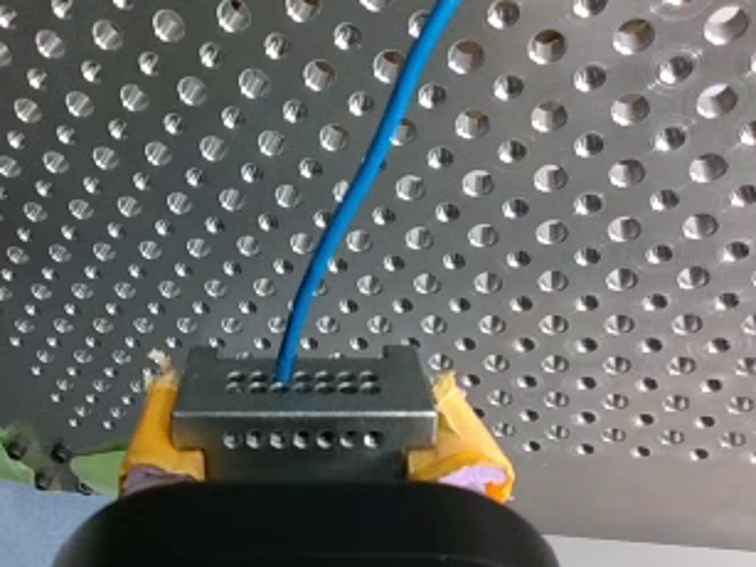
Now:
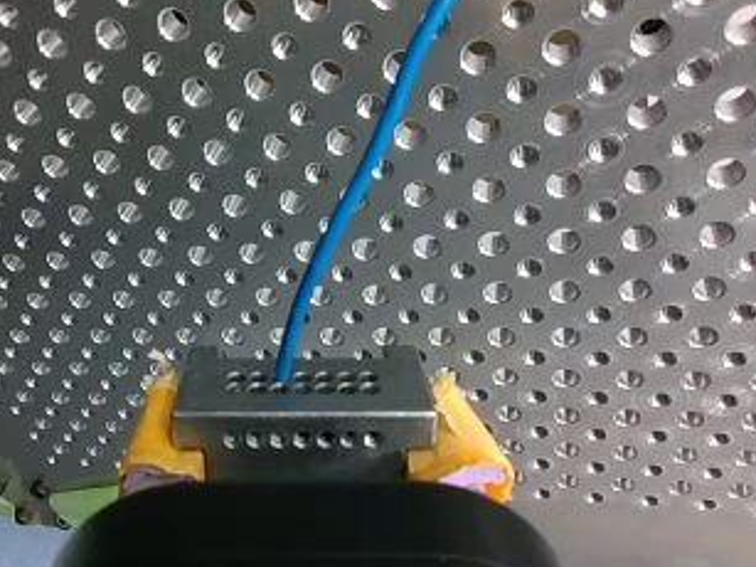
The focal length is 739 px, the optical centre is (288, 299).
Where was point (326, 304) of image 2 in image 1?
[321, 294]
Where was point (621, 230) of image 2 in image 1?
[607, 222]
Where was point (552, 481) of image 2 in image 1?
[543, 464]
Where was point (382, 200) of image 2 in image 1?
[375, 194]
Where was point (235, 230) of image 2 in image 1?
[232, 223]
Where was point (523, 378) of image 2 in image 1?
[513, 364]
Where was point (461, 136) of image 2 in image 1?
[451, 132]
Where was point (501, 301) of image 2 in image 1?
[491, 291]
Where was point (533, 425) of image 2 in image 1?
[524, 408]
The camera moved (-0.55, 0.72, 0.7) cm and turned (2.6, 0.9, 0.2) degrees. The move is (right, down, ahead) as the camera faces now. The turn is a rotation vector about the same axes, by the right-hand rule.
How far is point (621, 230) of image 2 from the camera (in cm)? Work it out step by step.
Same point in image 1: (607, 222)
Lens distortion: small
Corrected for the turn = (607, 222) rotated by (-2.6, -0.9, -0.2) degrees = (592, 255)
Disparity in x = 592 - 621 = -29 px
Pixels from centre = 592 - 288 = 304 px
Depth = (focal length * move right - pixels from centre * move ahead) / disparity = (739 * (-0.55) - 304 * 0.7) / (-29) = (-406.45 - 212.8) / (-29) = -619.25 / (-29) = 21.4 cm
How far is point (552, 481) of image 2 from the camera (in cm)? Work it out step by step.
Same point in image 1: (543, 464)
Lens distortion: small
Corrected for the turn = (543, 464) rotated by (-2.6, -0.9, -0.2) degrees = (533, 498)
Disparity in x = 533 - 552 = -19 px
Pixels from centre = 533 - 288 = 245 px
Depth = (focal length * move right - pixels from centre * move ahead) / disparity = (739 * (-0.55) - 245 * 0.7) / (-19) = (-406.45 - 171.5) / (-19) = -577.95 / (-19) = 30.4 cm
